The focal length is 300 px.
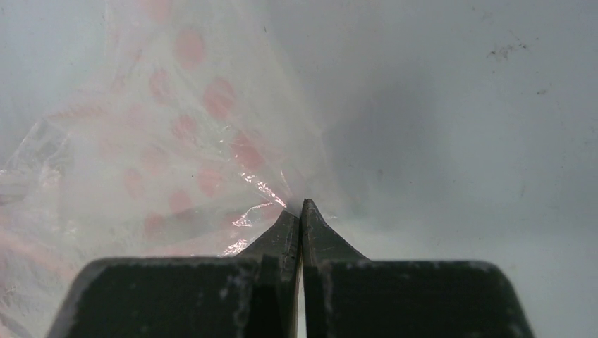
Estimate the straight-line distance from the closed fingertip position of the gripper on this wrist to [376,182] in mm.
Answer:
41

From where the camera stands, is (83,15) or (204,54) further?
(83,15)

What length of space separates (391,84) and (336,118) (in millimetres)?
33

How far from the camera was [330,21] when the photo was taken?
0.155m

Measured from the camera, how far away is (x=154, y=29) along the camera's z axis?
0.704 ft

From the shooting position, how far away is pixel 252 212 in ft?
0.631

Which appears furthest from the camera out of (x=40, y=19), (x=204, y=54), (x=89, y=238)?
(x=40, y=19)

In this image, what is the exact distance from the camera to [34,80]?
314 millimetres

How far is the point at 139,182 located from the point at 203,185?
60 millimetres

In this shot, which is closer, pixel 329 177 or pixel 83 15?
pixel 329 177

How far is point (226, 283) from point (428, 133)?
0.131 m

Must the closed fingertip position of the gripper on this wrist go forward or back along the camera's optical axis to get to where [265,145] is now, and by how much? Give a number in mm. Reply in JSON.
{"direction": "forward", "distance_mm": 33}

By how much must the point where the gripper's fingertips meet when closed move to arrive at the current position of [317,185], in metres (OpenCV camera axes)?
(0.010, -0.009, 0.024)

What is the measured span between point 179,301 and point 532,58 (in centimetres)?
14.7

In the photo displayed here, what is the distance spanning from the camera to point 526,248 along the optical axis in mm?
130

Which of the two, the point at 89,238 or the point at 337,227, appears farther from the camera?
the point at 89,238

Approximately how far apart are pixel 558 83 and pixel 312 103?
0.348 ft

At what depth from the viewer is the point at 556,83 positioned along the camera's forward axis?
0.382ft

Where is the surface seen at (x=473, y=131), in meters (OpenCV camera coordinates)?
(0.075, -0.017, 0.132)

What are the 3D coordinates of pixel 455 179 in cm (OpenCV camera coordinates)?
(7.1, 0.5, 13.9)

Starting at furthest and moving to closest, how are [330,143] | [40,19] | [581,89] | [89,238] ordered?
[40,19]
[89,238]
[330,143]
[581,89]

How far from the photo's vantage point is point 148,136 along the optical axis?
0.214 metres

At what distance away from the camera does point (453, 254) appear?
0.474 ft

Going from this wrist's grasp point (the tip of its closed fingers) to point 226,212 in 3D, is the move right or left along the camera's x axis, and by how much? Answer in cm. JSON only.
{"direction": "left", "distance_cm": 4.8}

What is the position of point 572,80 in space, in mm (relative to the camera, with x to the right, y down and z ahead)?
(103, -34, 114)

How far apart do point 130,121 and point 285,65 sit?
130 mm

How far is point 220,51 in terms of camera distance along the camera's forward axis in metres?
0.192
